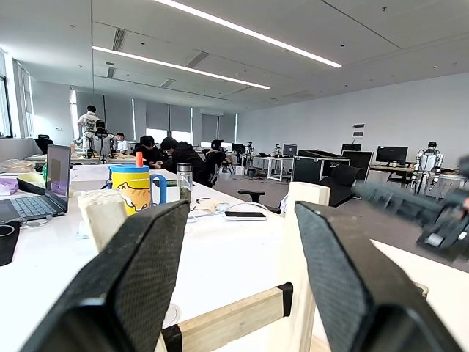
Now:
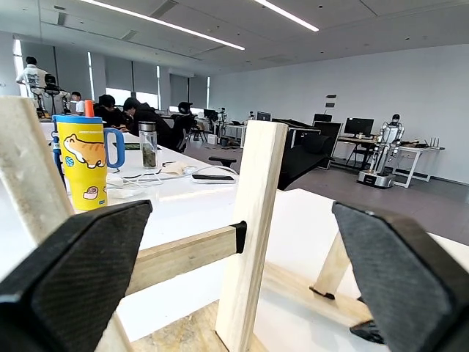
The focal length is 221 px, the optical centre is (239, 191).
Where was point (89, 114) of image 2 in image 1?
[139, 163]
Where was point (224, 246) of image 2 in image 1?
[272, 310]
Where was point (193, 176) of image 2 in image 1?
[226, 213]
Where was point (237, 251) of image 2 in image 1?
[285, 314]
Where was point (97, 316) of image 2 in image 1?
on the gripper
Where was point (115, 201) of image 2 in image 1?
hidden
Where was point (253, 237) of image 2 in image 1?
[300, 301]
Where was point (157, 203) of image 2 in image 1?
[193, 242]
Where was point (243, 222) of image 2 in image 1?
[289, 283]
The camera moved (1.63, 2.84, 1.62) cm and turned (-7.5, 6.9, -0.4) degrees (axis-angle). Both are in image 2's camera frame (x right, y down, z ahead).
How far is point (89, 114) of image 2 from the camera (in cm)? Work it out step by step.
Same point in image 1: (139, 163)
Lens distortion: small
With the camera's turn undone = (139, 163) rotated by (7.5, -6.9, 0.4) degrees = (102, 129)
Disparity in y = 129 - 114 = 15 px
Pixels from centre = 129 - 191 = -62 px
Depth = (focal length * move down - pixels from centre * move ahead) / disparity = (221 * 2.84 - (-62) * 1.62) / 15 = (627.64 - (-100.44)) / 15 = 728.08 / 15 = 48.5 cm
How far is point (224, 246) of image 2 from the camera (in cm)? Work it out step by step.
Same point in image 1: (272, 310)
Lens distortion: small
With the camera's turn undone = (272, 310) rotated by (7.5, -6.9, 0.4) degrees = (243, 274)
Disparity in y = 274 - 246 = 28 px
Pixels from centre = 274 - 191 = 83 px
Depth = (focal length * move down - pixels from centre * move ahead) / disparity = (221 * 2.84 - 83 * 1.62) / 28 = (627.64 - 134.46) / 28 = 493.18 / 28 = 17.6 cm
